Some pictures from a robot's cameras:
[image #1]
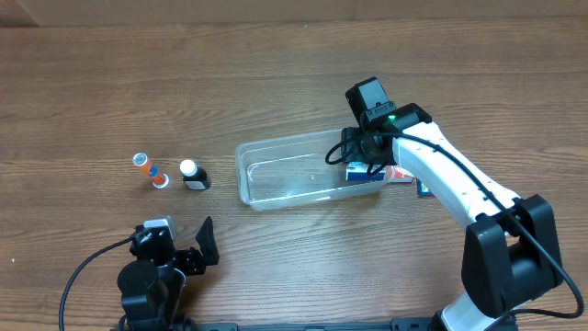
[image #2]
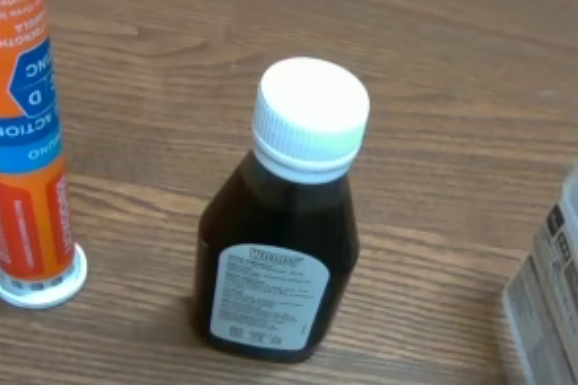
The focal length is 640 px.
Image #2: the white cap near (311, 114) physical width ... 2.7 centimetres.
